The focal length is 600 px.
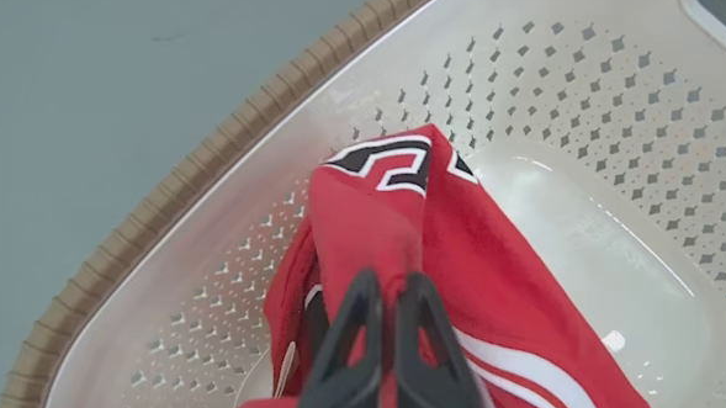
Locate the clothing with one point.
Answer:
(515, 314)

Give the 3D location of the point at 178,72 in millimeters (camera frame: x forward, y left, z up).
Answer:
(380, 112, 80)

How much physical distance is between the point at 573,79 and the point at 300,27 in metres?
0.180

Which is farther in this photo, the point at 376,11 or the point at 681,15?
the point at 681,15

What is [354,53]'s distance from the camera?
206 millimetres

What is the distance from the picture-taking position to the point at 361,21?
201 mm

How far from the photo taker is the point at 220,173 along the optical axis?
192mm

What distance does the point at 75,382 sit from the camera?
17.8 cm

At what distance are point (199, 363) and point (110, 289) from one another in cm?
7.5

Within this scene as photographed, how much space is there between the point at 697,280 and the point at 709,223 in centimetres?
3.6

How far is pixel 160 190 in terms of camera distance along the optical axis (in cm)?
18.4

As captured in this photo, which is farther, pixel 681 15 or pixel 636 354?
pixel 636 354

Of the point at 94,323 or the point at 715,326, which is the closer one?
the point at 94,323

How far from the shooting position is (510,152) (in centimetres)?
33.3

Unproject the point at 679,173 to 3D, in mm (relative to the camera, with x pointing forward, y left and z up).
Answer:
(280, -151, 15)

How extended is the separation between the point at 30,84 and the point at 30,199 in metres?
0.074

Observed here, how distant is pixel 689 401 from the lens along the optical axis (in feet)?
0.922

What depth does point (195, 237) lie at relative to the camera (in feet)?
0.650
